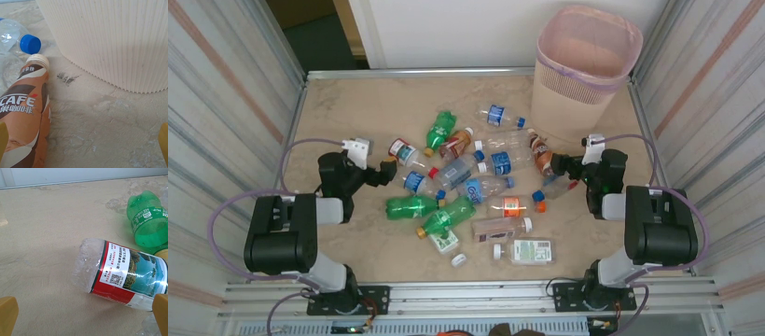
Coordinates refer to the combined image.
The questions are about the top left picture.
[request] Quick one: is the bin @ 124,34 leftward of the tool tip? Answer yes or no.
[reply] No.
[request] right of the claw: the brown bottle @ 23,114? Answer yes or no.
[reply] No.
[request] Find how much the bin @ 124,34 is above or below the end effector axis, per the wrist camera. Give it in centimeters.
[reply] 4.8 centimetres up.
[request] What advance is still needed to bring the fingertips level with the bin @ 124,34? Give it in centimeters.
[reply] Approx. 5.2 centimetres.
